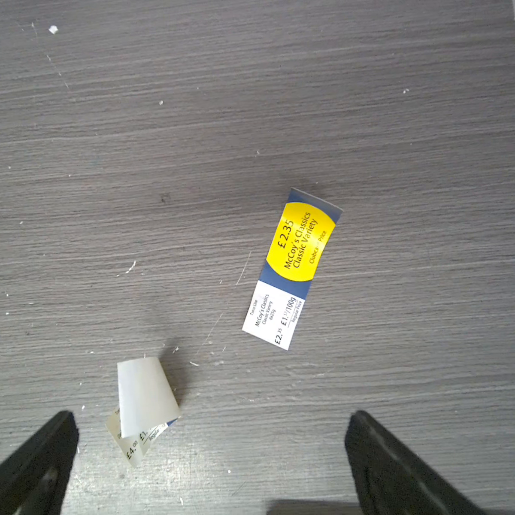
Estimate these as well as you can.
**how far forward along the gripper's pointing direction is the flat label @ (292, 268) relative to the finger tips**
That'd be 13.6 centimeters.

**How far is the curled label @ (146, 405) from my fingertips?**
approx 10.2 centimeters

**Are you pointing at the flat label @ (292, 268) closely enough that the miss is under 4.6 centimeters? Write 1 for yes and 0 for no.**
0

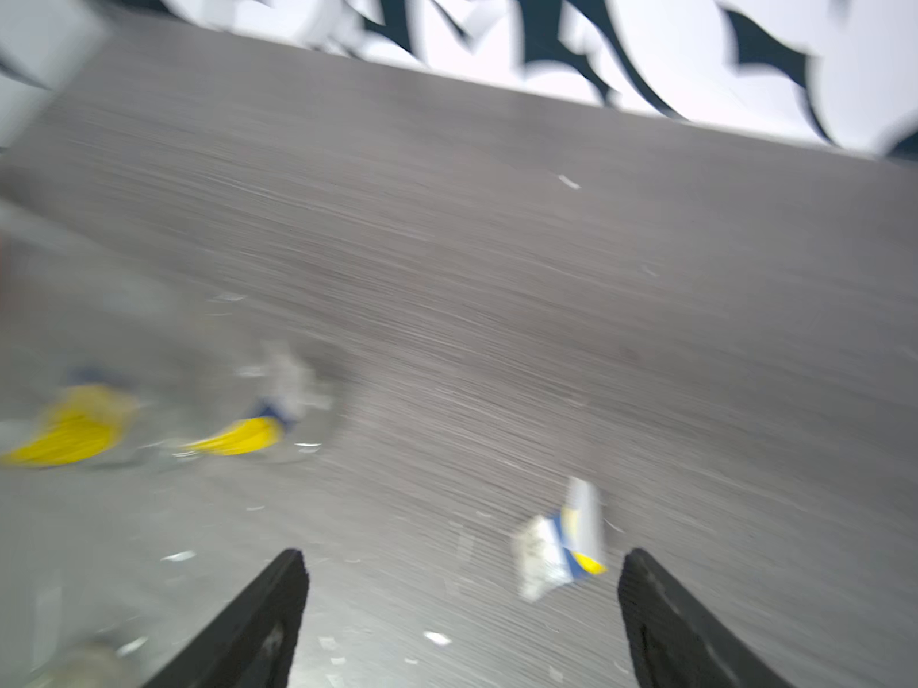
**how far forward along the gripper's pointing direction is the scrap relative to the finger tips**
That'd be 12.5 centimeters.

